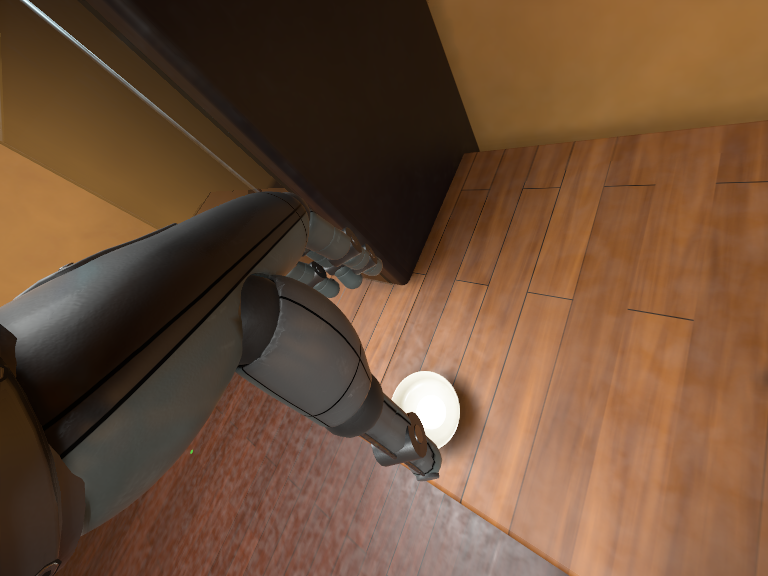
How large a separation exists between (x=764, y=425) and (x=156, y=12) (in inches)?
38.34

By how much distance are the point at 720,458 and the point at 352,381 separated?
0.641 metres

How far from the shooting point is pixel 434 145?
2.825 feet

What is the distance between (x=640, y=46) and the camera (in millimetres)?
740

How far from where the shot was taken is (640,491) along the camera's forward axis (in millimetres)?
469

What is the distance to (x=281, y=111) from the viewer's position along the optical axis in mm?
506

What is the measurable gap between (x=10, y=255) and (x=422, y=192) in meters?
3.280

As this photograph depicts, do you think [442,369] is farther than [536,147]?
No

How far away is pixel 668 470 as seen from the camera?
46.4 cm

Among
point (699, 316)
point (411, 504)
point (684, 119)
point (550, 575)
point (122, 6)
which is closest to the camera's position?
point (122, 6)

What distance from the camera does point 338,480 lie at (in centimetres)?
169.0

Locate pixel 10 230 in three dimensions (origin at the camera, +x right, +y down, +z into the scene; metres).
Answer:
(-2.804, -0.432, 2.295)

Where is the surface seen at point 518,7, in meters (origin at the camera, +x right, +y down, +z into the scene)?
(0.338, -0.704, 0.767)

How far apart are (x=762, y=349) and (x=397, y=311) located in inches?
26.25

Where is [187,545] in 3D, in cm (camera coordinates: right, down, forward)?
(-130.5, 171.0, 202.9)

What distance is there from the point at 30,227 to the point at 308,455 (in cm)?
276.8

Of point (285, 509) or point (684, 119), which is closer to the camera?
point (684, 119)

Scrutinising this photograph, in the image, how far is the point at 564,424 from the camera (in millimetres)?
553

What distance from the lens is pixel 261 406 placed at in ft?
7.363

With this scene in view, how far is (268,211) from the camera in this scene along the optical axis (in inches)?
4.28

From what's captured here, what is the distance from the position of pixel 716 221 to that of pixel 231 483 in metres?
2.660

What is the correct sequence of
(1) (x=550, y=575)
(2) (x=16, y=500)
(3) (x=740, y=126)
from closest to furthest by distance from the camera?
(2) (x=16, y=500)
(3) (x=740, y=126)
(1) (x=550, y=575)

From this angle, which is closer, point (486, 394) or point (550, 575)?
point (486, 394)
